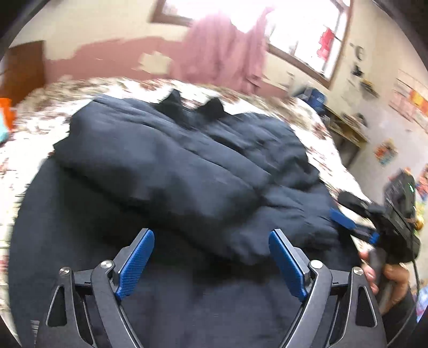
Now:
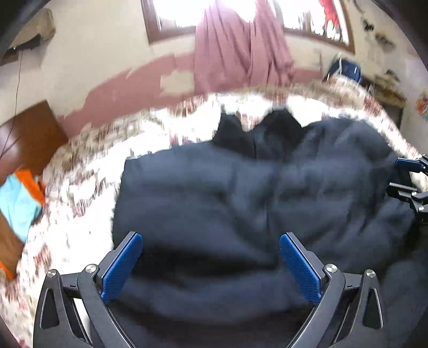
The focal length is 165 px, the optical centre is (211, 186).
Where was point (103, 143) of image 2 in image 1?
[75, 94]
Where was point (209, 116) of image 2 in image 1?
hidden
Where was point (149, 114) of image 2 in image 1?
[119, 81]
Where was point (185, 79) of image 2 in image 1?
[162, 62]
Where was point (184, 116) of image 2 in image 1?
[146, 90]
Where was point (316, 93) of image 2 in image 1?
[269, 106]
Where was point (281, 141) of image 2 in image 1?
[203, 117]
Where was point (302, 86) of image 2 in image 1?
[260, 98]
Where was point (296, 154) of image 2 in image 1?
[210, 126]
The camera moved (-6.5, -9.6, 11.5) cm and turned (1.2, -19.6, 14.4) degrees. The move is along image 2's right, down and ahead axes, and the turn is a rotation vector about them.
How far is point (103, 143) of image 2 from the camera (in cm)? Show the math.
In image 1: (75, 94)
Lens distortion: too large to triangulate
Depth ≈ 67.6 cm
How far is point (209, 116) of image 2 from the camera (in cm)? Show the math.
In image 1: hidden, so can't triangulate
Depth ≈ 64.7 cm
